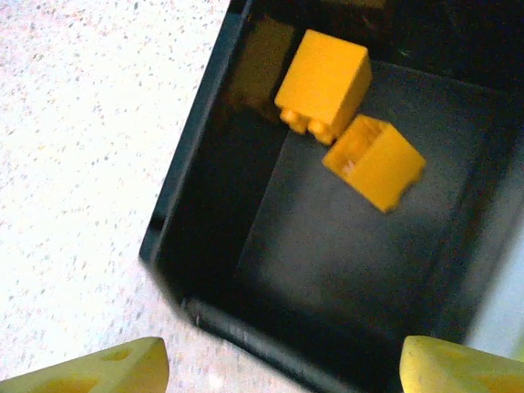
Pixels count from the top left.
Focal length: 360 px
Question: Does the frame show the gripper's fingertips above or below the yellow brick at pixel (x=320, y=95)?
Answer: Below.

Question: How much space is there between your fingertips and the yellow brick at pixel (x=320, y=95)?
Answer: 12.1 cm.

